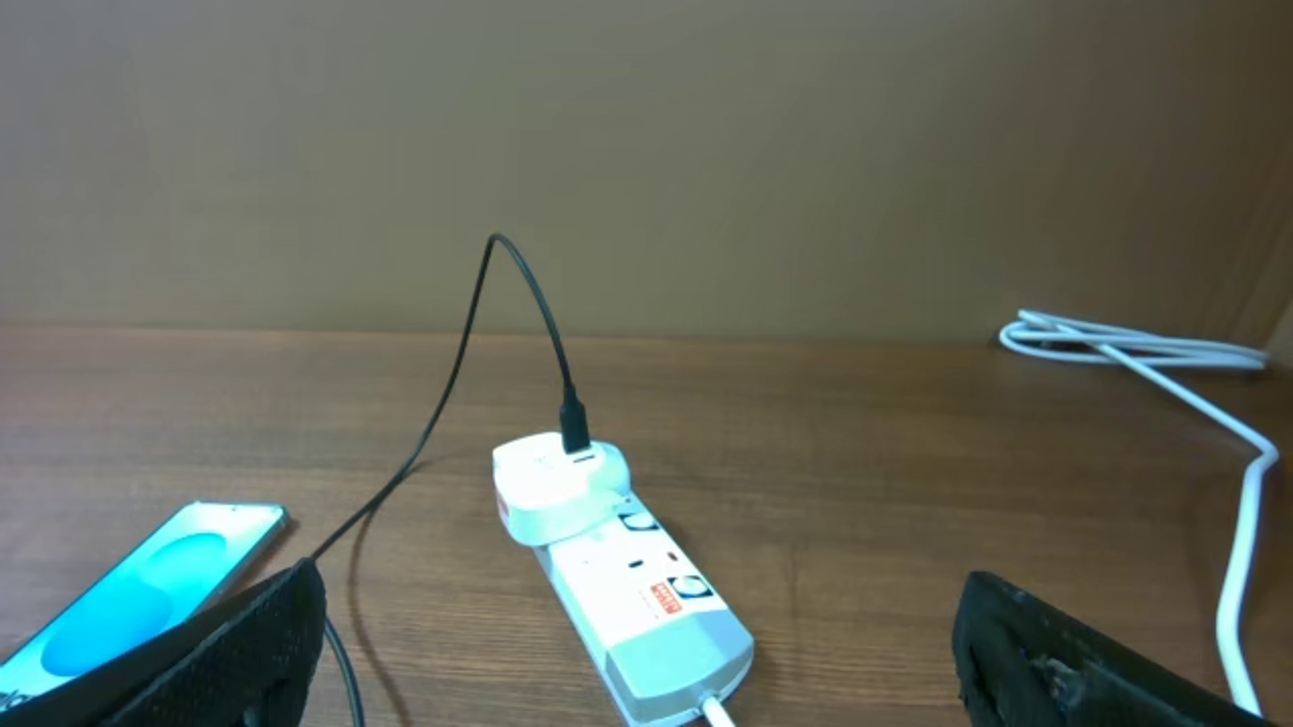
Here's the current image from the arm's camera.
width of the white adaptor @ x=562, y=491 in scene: 7cm
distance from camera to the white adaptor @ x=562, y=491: 33cm
